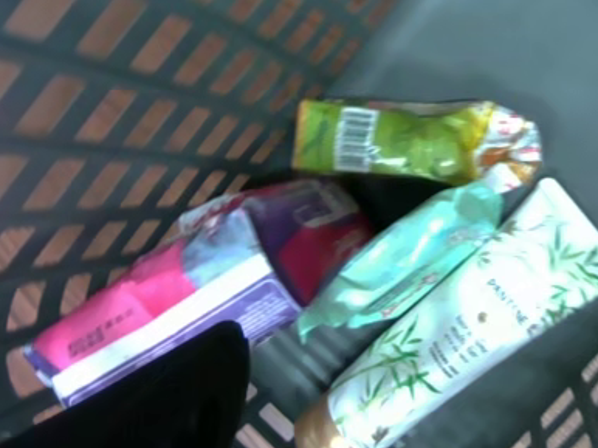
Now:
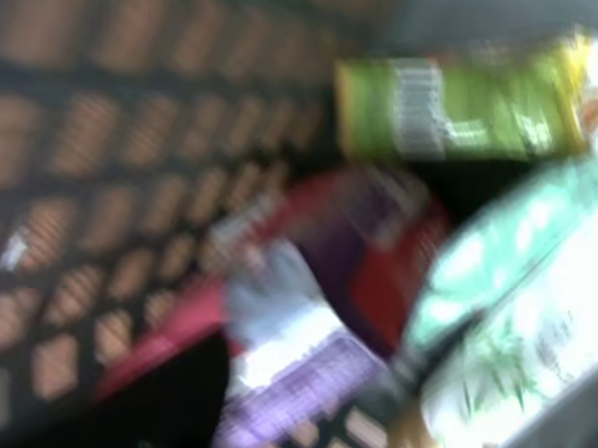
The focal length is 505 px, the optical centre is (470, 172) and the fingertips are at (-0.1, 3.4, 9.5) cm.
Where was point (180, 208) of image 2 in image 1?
[154, 194]
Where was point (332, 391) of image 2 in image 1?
[254, 326]
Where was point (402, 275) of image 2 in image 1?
[325, 257]
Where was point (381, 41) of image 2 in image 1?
[337, 88]
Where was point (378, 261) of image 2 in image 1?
[308, 238]
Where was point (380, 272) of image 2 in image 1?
[309, 247]
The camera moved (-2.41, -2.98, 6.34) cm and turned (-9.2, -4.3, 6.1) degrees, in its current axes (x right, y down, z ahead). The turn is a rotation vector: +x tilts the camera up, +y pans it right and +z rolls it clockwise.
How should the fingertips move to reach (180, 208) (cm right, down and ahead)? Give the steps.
In image 1: (154, 194)
Lens distortion: small
Without the rotation = (154, 194) rotated by (9.2, 4.3, -6.1) degrees = (204, 144)
Shift in y = 144 − 208 = -64 px
Pixels from centre = 144 − 172 = -28 px
Depth = (focal length × move down − pixels from centre × move ahead) / shift = (505 × (-2.98) − (-28) × 6.34) / (-64) = (-1504.9 − (-177.52)) / (-64) = -1327.38 / (-64) = 20.7 cm
Right of the camera ≈ -12.1 cm
Down from the camera ≈ 1.5 cm
From the fingertips = (right, down, depth) − fingertips = (-12.1, 1.5, 20.7) − (-0.1, 3.4, 9.5) = (-12.0, -1.9, 11.2) cm
Is that point where the fingertips would close? no
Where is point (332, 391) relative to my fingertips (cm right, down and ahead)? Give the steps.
In image 1: (254, 326)
Lens distortion: small
Without the rotation = (254, 326) rotated by (9.2, 4.3, -6.1) degrees = (317, 256)
Shift in y = 256 − 391 = -135 px
Pixels from centre = 256 − 172 = 84 px
Depth = (focal length × move down − pixels from centre × move ahead) / shift = (505 × (-2.98) − 84 × 6.34) / (-135) = (-1504.9 − 532.56) / (-135) = -2037.46 / (-135) = 15.1 cm
Right of the camera = (x − centre x) × depth / focal length = (332 − 470) × 15.1 / 505 = -4.1 cm
Down from the camera = (y − centre y) × depth / focal length = (391 − 172) × 15.1 / 505 = 6.5 cm
From the fingertips = (right, down, depth) − fingertips = (-4.1, 6.5, 15.1) − (-0.1, 3.4, 9.5) = (-4.0, 3.1, 5.6) cm
Is that point where the fingertips would close? no
